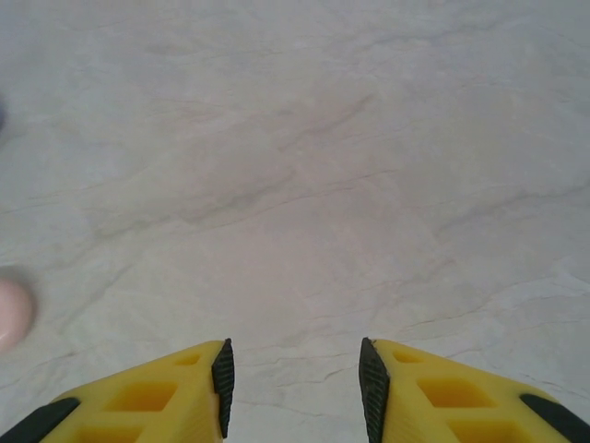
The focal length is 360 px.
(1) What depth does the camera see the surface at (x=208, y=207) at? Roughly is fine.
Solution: about 273 millimeters
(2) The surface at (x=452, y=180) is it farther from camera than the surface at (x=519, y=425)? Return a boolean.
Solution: true
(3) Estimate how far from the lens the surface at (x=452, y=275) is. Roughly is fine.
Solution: about 270 millimeters
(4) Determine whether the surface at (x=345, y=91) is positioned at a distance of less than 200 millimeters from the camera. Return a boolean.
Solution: false
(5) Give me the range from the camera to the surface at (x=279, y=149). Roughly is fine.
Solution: about 289 millimeters
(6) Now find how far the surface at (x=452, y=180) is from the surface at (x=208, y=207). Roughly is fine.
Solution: about 194 millimeters
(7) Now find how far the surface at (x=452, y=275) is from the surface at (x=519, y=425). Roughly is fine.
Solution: about 233 millimeters
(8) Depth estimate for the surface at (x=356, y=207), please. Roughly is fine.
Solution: about 280 millimeters
